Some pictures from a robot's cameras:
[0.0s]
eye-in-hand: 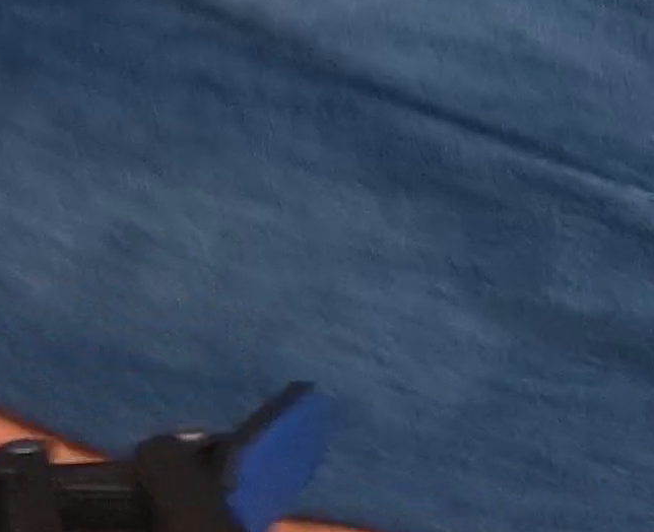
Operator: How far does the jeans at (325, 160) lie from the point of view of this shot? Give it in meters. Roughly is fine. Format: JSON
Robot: {"result_m": 0.38}
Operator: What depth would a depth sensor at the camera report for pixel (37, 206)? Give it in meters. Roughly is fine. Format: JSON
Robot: {"result_m": 0.36}
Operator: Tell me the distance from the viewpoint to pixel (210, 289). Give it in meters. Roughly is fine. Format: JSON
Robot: {"result_m": 0.34}
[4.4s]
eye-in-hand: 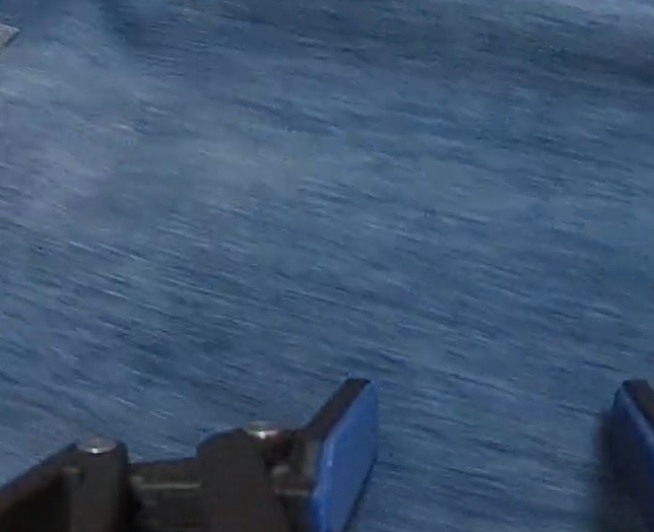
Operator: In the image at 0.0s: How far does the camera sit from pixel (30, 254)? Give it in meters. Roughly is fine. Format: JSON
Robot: {"result_m": 0.35}
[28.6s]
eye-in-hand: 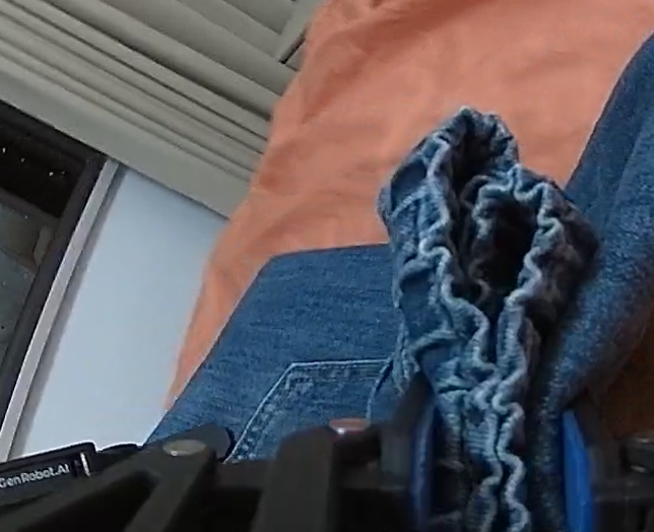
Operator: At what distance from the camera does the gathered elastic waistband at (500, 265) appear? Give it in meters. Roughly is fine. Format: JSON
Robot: {"result_m": 0.13}
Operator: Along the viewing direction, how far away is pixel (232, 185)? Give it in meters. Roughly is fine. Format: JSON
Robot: {"result_m": 1.47}
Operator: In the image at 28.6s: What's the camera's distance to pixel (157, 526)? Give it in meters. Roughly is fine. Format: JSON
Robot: {"result_m": 0.08}
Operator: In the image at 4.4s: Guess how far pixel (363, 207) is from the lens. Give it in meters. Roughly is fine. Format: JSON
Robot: {"result_m": 0.21}
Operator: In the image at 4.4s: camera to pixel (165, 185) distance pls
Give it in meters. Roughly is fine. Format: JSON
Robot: {"result_m": 0.22}
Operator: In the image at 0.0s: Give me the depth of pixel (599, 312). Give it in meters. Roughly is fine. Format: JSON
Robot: {"result_m": 0.33}
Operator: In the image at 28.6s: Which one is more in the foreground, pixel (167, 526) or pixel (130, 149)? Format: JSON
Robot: {"result": "pixel (167, 526)"}
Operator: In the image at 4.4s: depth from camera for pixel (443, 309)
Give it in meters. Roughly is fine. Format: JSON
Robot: {"result_m": 0.18}
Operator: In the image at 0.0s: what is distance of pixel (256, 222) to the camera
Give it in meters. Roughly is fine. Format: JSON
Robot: {"result_m": 0.36}
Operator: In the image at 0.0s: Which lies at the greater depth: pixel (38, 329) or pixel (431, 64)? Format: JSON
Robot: {"result": "pixel (431, 64)"}
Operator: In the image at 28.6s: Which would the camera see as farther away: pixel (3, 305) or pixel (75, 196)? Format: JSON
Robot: {"result": "pixel (3, 305)"}
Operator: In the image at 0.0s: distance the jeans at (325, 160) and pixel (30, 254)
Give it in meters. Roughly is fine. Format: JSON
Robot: {"result_m": 0.15}
